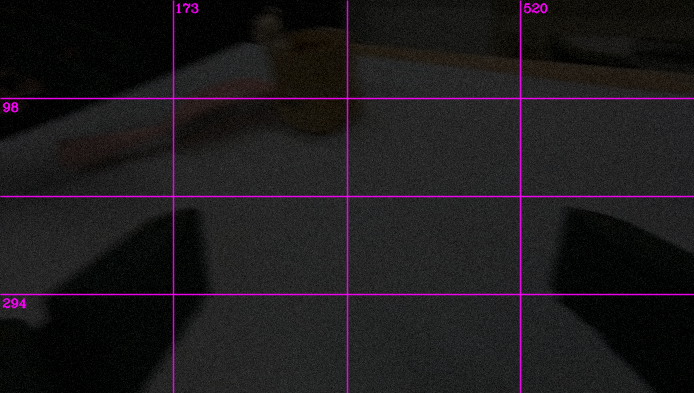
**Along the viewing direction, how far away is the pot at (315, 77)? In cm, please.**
29.7

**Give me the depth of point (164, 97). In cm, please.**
50.4

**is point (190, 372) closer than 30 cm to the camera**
Yes

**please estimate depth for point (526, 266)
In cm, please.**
18.4

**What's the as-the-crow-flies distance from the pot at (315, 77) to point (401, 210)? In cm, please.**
14.0

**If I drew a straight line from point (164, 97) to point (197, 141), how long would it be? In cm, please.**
18.9

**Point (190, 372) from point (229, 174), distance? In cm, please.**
17.4

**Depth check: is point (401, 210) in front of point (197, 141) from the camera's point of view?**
Yes

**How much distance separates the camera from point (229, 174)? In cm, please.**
30.8

